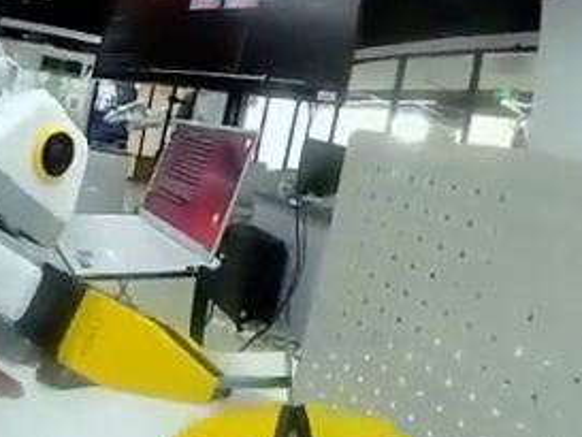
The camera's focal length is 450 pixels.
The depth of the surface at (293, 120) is 477.9 centimeters.
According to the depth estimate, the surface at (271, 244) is 269.3 centimeters from the camera.
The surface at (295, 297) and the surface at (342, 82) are 230.2 centimeters apart.
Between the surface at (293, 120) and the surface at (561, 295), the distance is 465.3 centimeters.
